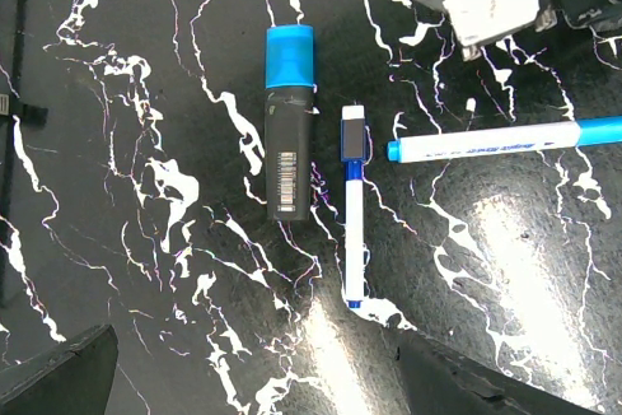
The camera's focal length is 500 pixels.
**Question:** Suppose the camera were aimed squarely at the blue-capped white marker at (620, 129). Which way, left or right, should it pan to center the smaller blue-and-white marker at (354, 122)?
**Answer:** Left.

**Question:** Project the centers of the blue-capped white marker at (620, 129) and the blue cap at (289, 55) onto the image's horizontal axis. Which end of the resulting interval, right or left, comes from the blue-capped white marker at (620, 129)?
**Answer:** Right.

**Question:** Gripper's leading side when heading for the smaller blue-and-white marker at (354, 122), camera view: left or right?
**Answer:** Right.

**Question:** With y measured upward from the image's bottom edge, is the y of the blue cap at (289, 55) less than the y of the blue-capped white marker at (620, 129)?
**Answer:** No.

